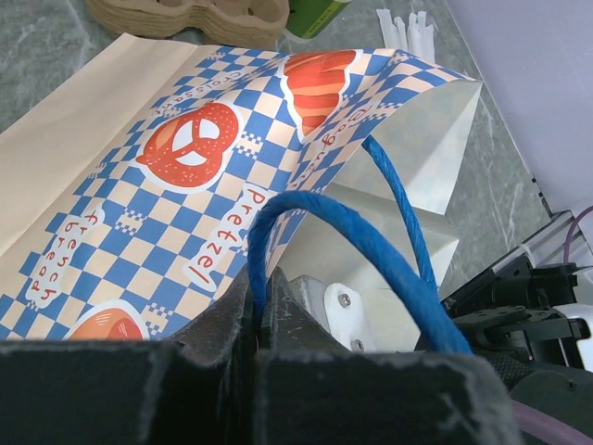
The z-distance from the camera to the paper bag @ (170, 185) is 7.6 inches.
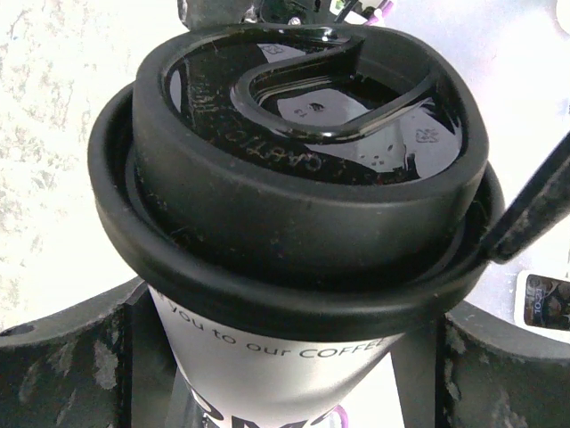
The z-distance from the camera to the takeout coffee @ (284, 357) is 2.9 inches.
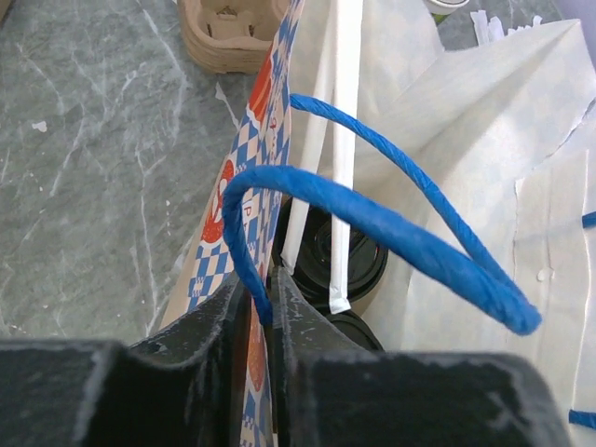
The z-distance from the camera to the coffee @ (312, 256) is 10.9 inches.
